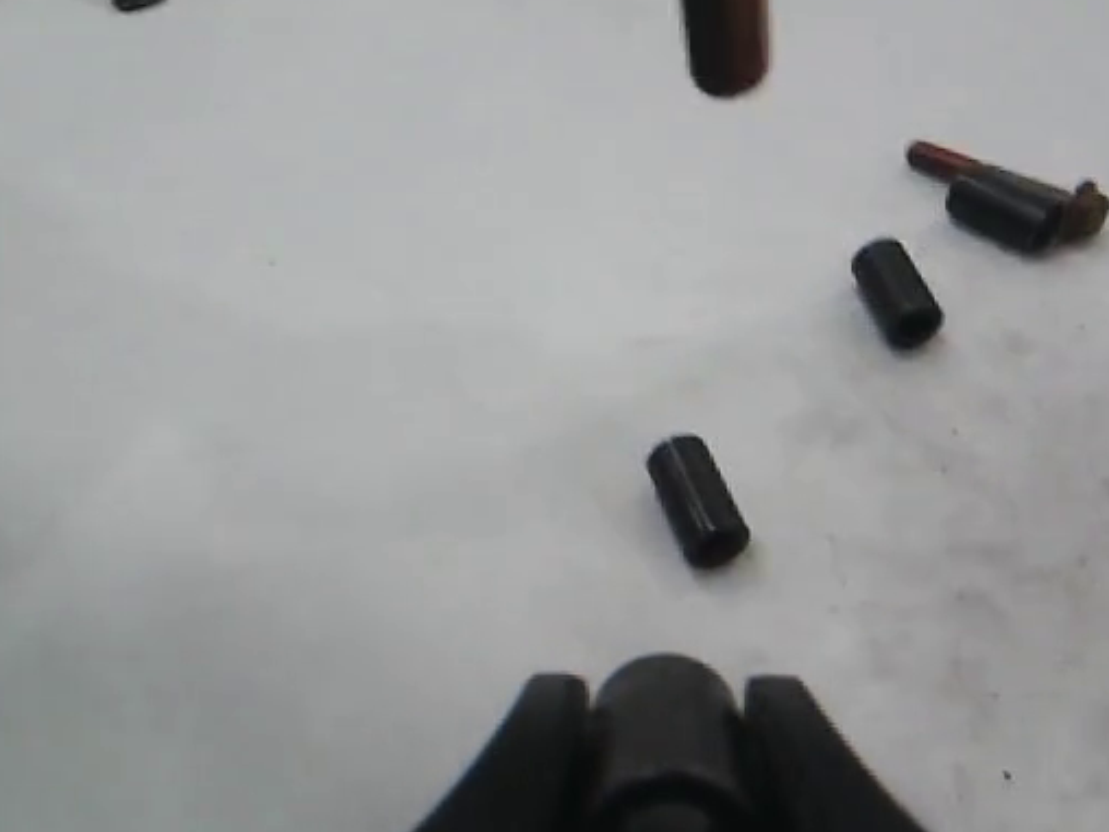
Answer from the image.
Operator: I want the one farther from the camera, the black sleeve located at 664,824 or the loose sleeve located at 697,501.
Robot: The loose sleeve is farther.
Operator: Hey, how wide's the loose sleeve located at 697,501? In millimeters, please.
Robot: Probably around 18 mm.
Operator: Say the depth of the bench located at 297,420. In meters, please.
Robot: I'd estimate 0.327 m.
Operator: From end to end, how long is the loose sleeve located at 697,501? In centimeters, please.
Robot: I'd put the loose sleeve located at 697,501 at 3.9 cm.
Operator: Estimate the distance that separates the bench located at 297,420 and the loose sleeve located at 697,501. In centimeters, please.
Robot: 13.2 cm or so.
